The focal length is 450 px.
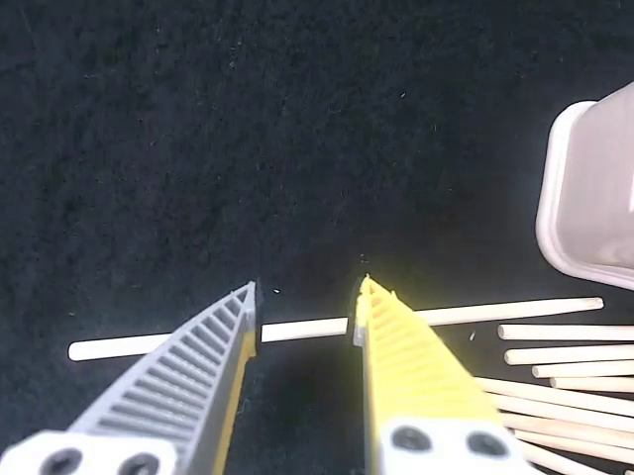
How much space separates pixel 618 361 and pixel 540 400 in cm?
3.8

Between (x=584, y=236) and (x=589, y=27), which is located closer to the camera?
(x=584, y=236)

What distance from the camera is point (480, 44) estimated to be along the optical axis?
0.622ft

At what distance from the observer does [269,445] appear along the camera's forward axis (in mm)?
159

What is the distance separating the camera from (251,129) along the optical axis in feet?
0.57

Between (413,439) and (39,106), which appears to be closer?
(413,439)

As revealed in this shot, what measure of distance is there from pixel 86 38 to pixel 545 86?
0.18 m

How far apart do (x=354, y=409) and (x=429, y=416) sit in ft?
0.28

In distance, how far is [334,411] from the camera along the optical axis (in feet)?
0.53

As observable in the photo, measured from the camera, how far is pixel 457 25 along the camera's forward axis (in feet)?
0.62

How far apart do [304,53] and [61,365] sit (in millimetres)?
147

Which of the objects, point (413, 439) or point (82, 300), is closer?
point (413, 439)

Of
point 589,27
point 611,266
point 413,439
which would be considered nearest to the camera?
point 413,439

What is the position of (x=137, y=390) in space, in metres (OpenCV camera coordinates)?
(-0.032, 0.031, 0.087)

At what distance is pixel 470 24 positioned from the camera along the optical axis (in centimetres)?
19.0

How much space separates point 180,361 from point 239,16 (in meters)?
0.14

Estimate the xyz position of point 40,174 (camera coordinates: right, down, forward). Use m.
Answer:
(-0.097, -0.021, 0.165)

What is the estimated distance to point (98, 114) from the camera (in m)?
0.17

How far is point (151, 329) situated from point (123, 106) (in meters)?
0.08

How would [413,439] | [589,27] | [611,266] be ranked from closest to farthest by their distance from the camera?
[413,439] < [611,266] < [589,27]

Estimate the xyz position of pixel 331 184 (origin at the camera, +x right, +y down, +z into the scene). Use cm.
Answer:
(1.0, -1.8, 17.5)

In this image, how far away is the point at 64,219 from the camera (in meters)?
0.16

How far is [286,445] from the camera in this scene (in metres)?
0.16
